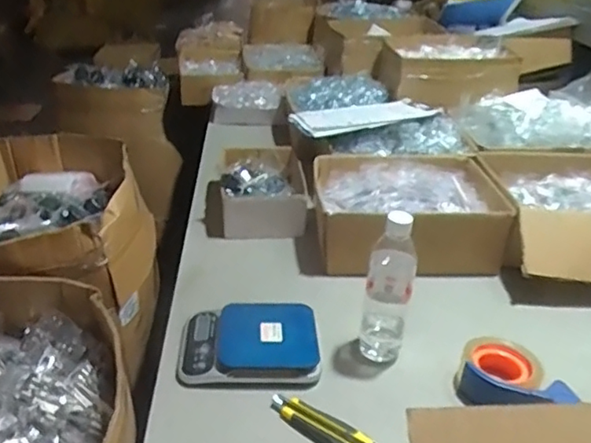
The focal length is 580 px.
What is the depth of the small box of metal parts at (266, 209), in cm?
122.6
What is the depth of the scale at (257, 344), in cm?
84.1
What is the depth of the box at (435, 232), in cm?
109.9
